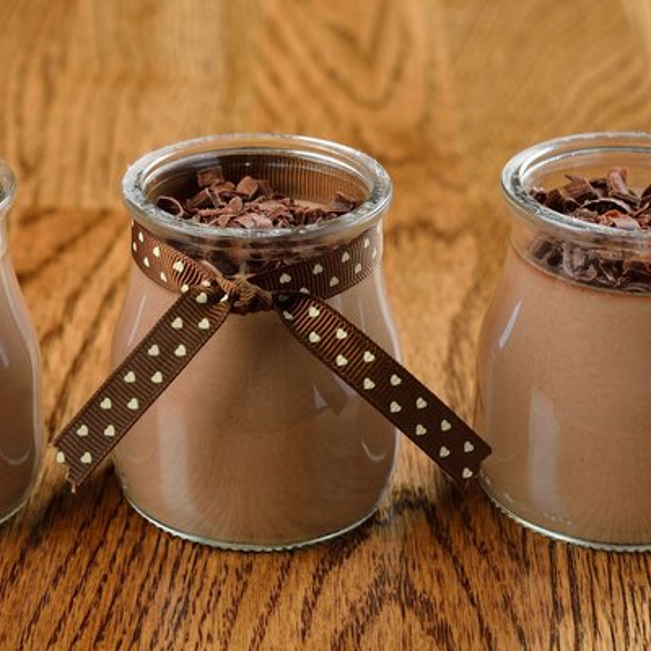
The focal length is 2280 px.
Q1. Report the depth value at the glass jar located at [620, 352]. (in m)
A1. 0.534 meters

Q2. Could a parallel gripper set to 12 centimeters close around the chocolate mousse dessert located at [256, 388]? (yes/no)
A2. yes

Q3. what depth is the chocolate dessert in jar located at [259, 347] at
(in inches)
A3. 20.9 inches

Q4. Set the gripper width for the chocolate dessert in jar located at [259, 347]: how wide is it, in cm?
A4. 6.7 centimeters

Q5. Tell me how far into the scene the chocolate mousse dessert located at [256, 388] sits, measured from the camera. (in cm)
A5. 53.3 centimeters

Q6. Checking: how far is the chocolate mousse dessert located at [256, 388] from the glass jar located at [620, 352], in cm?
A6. 8.6 centimeters

